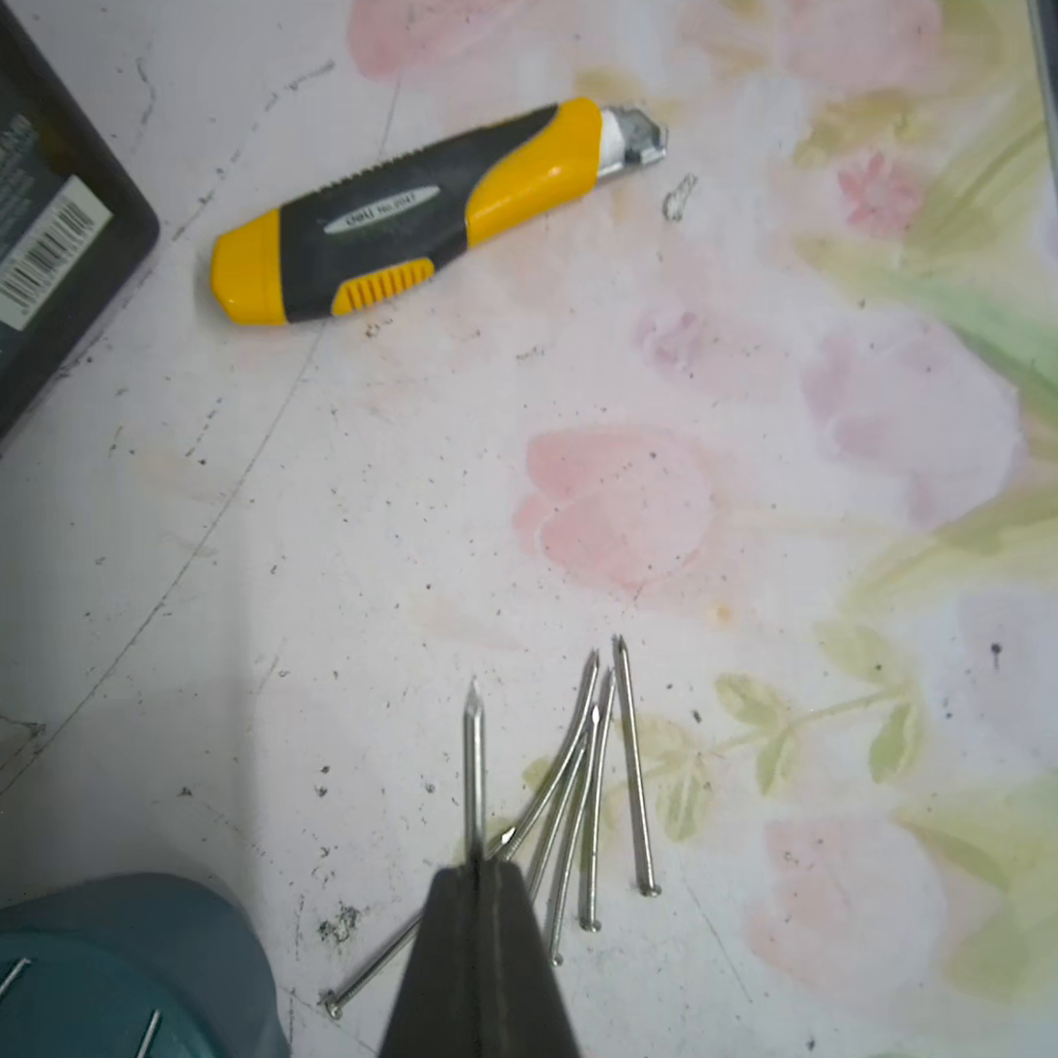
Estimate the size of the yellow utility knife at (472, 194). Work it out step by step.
True size ~ 15.6 cm
Edges: (217, 299), (654, 121)
Apparent size = sqrt((654 - 217)**2 + (299 - 121)**2) = 472 px
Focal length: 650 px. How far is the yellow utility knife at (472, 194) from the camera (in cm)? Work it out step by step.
Distance from the camera = focal length * true size / apparent size = 650 * 15.6 / 472 = 21.5 cm
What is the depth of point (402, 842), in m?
0.207
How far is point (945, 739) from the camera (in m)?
0.213
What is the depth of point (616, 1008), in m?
0.204
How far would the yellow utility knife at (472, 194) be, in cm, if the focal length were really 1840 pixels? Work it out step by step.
Distance from the camera = focal length * true size / apparent size = 1840 * 15.6 / 472 = 60.8 cm
